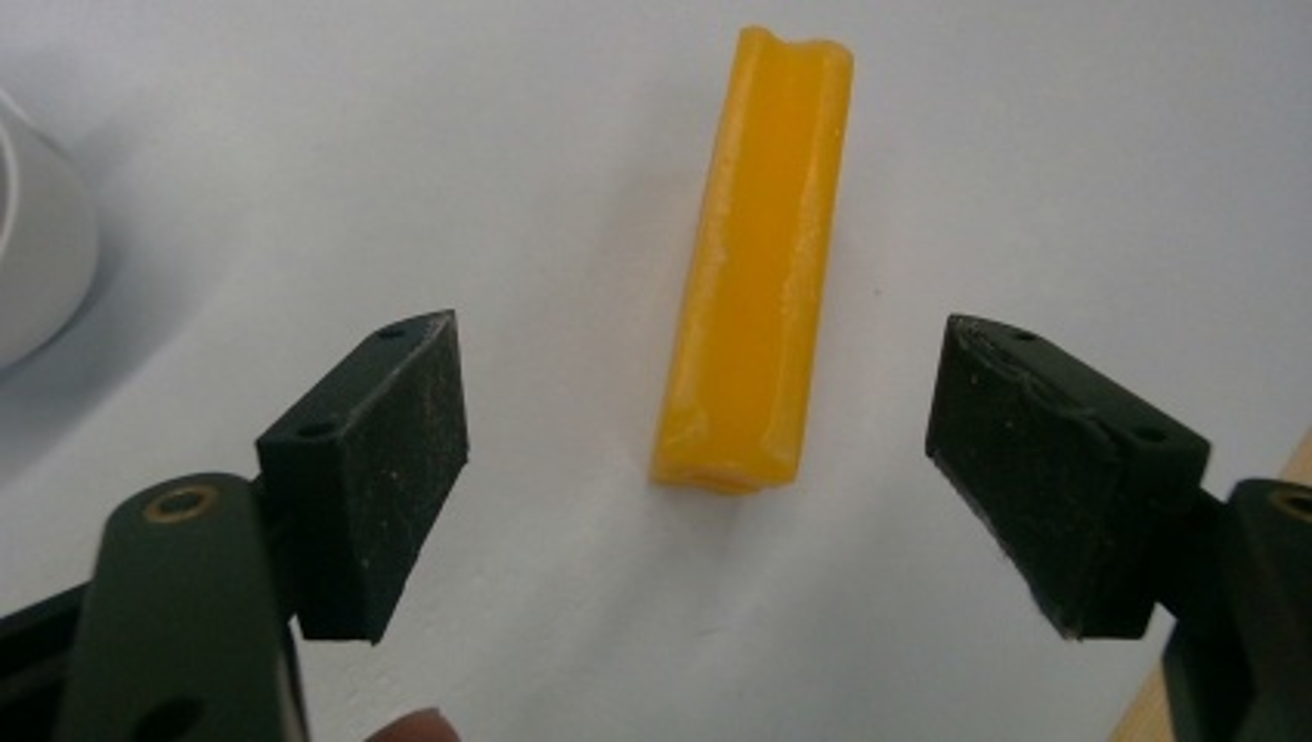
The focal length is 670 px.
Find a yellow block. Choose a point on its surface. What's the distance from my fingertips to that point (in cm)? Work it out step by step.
Where the fingertips would meet: at (685, 342), depth ≈ 10.8 cm
Yellow block: at (731, 434), depth ≈ 13.5 cm
Forward = object depth - fingertip depth = 13.5 - 10.8 = 2.7 cm
Right of the fingertips ≈ 1.0 cm
Down from the fingertips ≈ 1.7 cm
Straight-line distance = sqrt(forward^2 + right^2 + down^2) = sqrt(2.7^2 + 1.0^2 + 1.7^2) = 3.3 cm
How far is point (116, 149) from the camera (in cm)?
22.3
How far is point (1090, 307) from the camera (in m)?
0.219
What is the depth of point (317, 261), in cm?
21.6
